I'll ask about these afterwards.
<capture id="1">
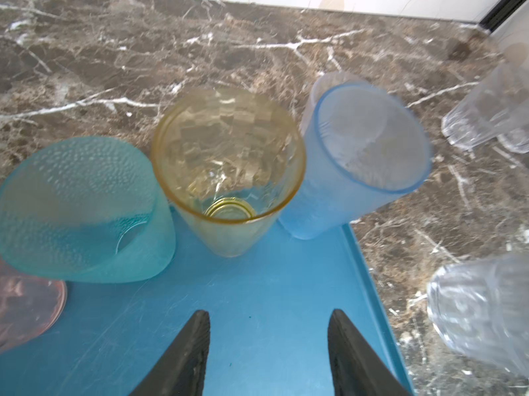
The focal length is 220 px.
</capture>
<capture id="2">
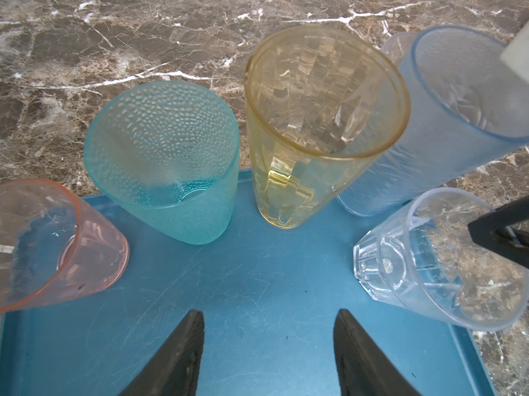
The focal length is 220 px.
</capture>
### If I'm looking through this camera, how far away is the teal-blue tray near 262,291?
20.5 cm.

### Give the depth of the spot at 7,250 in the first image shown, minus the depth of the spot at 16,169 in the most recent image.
-12.0 cm.

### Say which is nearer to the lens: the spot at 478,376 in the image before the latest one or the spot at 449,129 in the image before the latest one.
The spot at 478,376 in the image before the latest one.

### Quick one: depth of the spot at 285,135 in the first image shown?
13.8 cm.

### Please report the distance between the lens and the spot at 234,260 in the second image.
21.2 cm.

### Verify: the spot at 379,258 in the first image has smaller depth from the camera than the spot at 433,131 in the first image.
Yep.

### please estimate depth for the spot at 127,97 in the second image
12.9 cm.

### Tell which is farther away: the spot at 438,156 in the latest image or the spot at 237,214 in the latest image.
The spot at 237,214 in the latest image.

